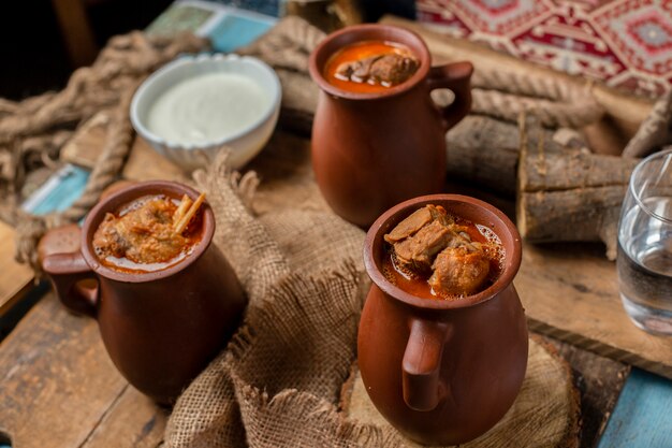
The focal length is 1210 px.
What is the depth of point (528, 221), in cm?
87.2
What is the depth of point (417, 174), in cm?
85.8
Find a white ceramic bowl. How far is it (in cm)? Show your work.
Position in the image: (208, 149)
Edge pixels: (130, 113), (279, 105)
Size in the image = sqrt((279 - 130)^2 + (113 - 105)^2) = 149 px
Actual size: about 12.2 cm
Depth = focal length * actual size / size in the image = 1210 * 12.2 / 149 = 99.1 cm
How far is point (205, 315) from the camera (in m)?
0.786
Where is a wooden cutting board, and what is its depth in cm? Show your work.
Position in the image: (542, 277)
Edge pixels: (86, 127), (671, 347)
Size in the image = sqrt((671 - 86)^2 + (347 - 127)^2) = 625 px
Actual size: about 45.2 cm
Depth = focal length * actual size / size in the image = 1210 * 45.2 / 625 = 87.5 cm
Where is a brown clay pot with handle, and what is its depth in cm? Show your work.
Position in the image: (152, 302)
Edge pixels: (84, 222), (206, 364)
Size in the image = sqrt((206 - 84)^2 + (364 - 222)^2) = 187 px
Actual size: about 12.1 cm
Depth = focal length * actual size / size in the image = 1210 * 12.1 / 187 = 78.3 cm
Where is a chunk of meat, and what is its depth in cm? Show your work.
Position in the image: (141, 233)
Edge pixels: (92, 241), (187, 236)
Size in the image = sqrt((187 - 92)^2 + (241 - 236)^2) = 95 px
Actual size: about 6.0 cm
Depth = focal length * actual size / size in the image = 1210 * 6.0 / 95 = 76.4 cm
